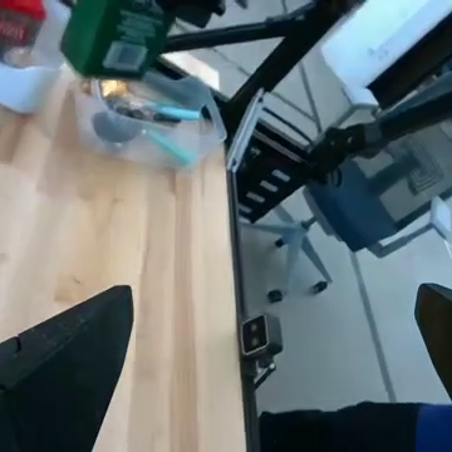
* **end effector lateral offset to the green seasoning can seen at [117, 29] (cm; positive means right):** -9
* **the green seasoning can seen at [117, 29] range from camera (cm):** 26
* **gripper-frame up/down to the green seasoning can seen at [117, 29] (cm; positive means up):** 9
